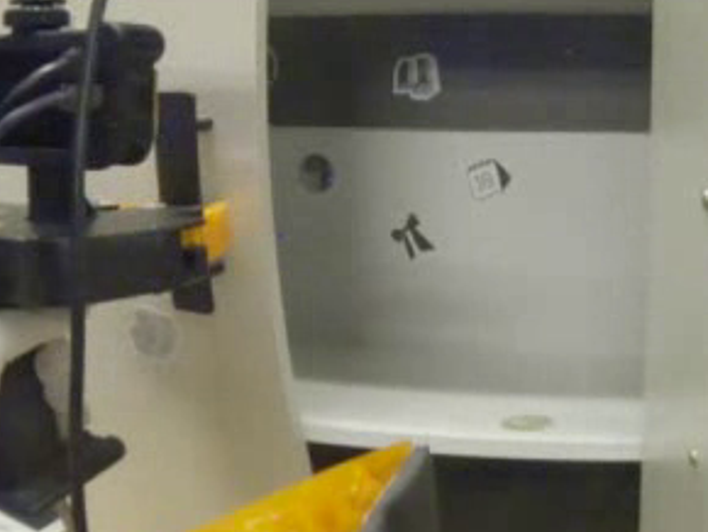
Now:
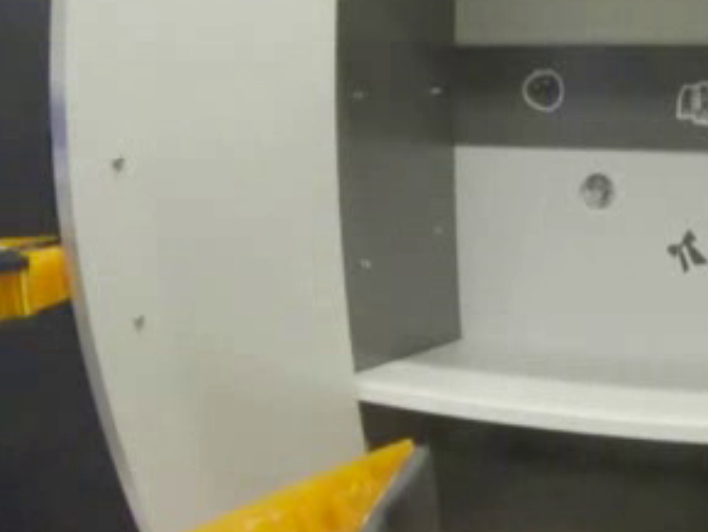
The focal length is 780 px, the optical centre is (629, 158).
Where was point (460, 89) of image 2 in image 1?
hidden
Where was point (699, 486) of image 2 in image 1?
[440, 486]
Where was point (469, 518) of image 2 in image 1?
hidden
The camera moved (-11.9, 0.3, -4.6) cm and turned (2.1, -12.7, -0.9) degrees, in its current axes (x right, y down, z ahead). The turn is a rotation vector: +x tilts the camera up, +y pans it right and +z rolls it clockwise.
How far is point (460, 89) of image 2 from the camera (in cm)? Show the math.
Same point in image 1: hidden, so can't triangulate
Depth by eye ≈ 88.3 cm
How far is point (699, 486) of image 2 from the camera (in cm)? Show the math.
Same point in image 1: (440, 486)
Lens distortion: too large to triangulate
Depth by eye ≈ 81.3 cm
